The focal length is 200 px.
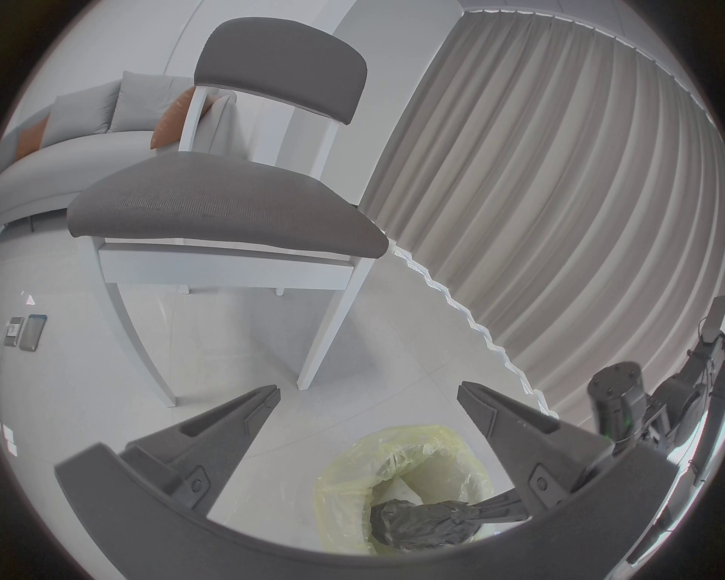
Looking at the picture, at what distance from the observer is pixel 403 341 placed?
0.813 m

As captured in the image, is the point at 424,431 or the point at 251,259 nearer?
the point at 251,259

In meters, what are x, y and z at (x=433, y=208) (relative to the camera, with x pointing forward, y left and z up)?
(1.488, -0.582, 0.677)

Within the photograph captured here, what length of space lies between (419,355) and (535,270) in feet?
3.003

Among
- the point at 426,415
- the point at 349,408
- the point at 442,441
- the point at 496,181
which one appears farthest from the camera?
the point at 496,181

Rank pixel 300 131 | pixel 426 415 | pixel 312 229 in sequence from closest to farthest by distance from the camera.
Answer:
1. pixel 312 229
2. pixel 426 415
3. pixel 300 131

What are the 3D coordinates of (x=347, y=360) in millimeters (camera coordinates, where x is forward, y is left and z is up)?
(629, 50, -230)

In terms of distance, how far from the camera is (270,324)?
601 millimetres

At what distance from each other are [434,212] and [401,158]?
2.284ft

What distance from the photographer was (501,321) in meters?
1.115

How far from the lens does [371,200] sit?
78.65 inches

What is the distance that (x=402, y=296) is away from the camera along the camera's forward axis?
112.2 centimetres

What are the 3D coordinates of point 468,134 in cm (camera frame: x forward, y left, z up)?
(113.4, -80.5, 119.4)

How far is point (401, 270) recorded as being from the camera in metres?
1.428

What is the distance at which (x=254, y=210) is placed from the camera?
16.6 centimetres

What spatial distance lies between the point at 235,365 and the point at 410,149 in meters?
2.052

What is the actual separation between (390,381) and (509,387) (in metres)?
0.795

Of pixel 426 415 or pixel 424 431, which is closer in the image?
pixel 424 431

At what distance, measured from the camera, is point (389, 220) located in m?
1.837

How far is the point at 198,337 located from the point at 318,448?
0.435 meters

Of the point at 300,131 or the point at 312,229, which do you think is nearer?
the point at 312,229

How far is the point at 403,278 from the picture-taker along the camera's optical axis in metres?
1.335

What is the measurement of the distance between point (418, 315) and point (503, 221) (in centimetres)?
84.8
